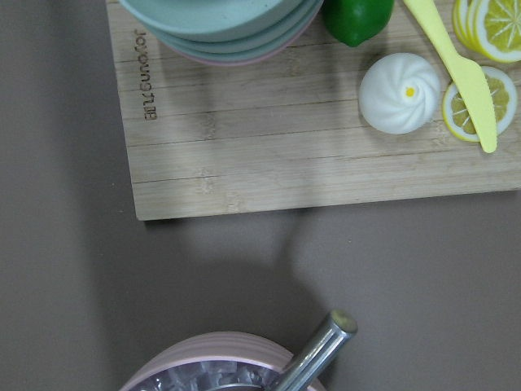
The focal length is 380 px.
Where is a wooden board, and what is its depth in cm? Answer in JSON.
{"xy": [270, 134], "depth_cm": 31.1}
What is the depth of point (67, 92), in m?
0.323
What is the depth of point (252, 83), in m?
0.304
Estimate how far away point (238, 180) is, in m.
0.318
